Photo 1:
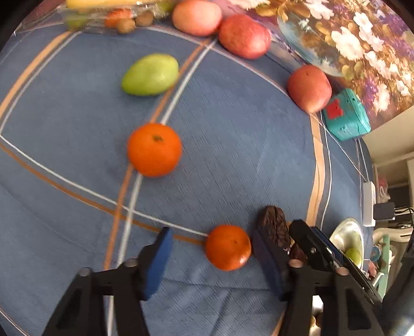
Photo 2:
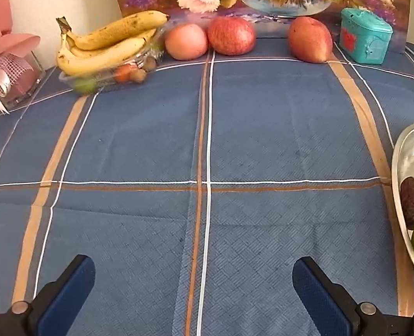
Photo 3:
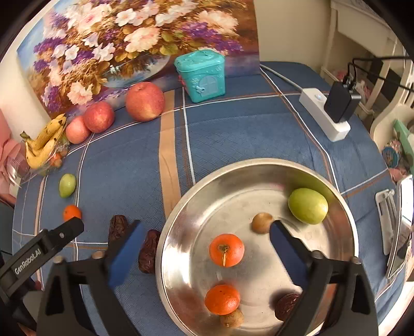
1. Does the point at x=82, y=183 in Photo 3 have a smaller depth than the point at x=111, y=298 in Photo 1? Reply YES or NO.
NO
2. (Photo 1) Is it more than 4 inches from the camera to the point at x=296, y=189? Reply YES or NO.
YES
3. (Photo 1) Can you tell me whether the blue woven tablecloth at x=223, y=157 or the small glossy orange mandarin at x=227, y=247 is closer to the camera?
small glossy orange mandarin
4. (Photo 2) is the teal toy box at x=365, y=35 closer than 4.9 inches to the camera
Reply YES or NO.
NO
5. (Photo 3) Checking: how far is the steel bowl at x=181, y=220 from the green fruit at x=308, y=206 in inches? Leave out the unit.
5.5
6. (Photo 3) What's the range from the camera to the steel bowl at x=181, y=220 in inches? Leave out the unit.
6.6
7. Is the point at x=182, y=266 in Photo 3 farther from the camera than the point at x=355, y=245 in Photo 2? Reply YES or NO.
NO
